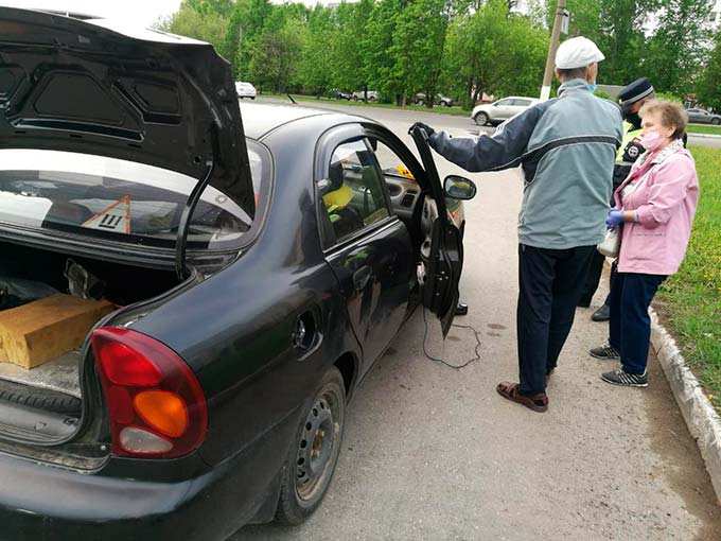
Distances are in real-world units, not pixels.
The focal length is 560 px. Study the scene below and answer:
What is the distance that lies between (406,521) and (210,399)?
1285mm

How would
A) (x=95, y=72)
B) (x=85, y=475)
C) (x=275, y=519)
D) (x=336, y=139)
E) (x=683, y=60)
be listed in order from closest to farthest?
(x=85, y=475)
(x=95, y=72)
(x=275, y=519)
(x=336, y=139)
(x=683, y=60)

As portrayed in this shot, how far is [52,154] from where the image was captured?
2.62 meters

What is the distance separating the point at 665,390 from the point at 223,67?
352 cm

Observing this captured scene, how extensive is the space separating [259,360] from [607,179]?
2.30 m

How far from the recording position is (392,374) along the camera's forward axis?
366 cm

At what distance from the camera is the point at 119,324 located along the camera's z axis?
154cm

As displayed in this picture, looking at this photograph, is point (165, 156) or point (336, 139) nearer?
point (165, 156)

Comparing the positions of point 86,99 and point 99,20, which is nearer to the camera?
point 99,20

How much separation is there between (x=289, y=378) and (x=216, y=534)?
523 millimetres

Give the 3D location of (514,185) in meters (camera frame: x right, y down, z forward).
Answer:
(3.32, -1.84, 12.02)

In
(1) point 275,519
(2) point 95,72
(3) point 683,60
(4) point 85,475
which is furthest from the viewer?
(3) point 683,60

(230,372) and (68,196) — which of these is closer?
(230,372)

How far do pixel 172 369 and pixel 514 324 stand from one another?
3619 millimetres

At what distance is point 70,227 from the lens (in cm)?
224

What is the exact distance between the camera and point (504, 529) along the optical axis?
2.43 meters

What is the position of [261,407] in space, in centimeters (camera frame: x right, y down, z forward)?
(-32, 44, 178)

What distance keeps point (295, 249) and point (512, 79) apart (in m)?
41.0

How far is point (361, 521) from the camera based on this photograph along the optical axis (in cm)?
241

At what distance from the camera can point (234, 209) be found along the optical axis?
6.94ft

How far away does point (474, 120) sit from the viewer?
3191cm

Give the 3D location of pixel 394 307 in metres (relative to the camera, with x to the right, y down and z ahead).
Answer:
(0.19, 0.20, 3.06)

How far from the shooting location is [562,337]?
3.56 m
